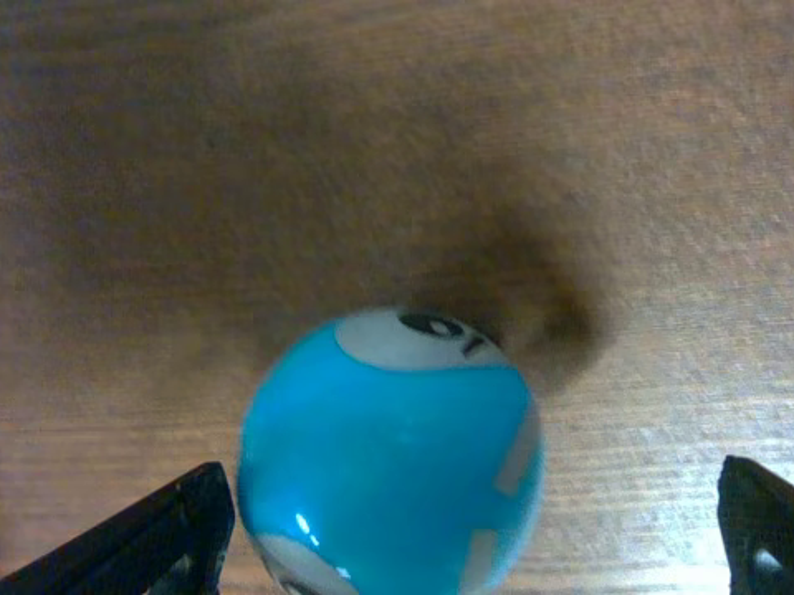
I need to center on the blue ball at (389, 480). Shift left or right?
left
